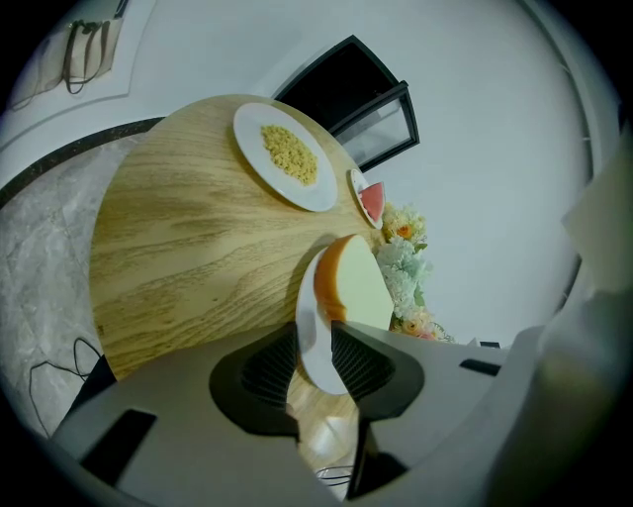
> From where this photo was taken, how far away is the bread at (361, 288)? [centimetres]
13.4
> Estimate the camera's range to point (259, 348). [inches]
2.5
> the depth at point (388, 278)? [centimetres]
22.0
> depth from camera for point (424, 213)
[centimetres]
91.0
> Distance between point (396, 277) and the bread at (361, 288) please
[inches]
4.4
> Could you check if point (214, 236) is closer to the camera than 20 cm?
yes
